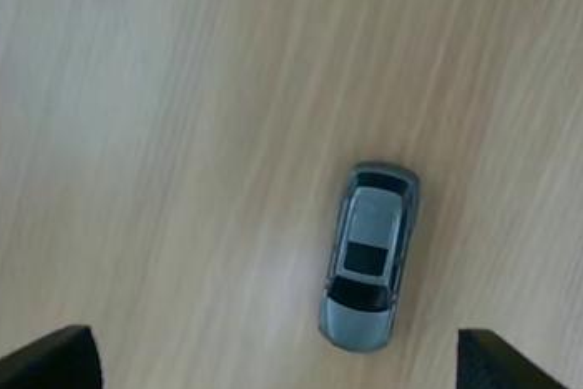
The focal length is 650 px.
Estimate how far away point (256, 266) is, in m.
0.25
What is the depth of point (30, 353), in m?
0.10
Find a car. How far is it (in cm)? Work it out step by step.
Location: (382, 195)
Opposite edges: (348, 350), (388, 165)
Span in the image = √((388 - 348)² + (350 - 165)²) = 189 px
Real span ≈ 6.8 cm
Distance from the camera = focal length × real span / span in the image = 650 × 6.8 / 189 = 23.4 cm
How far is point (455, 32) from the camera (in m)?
0.23
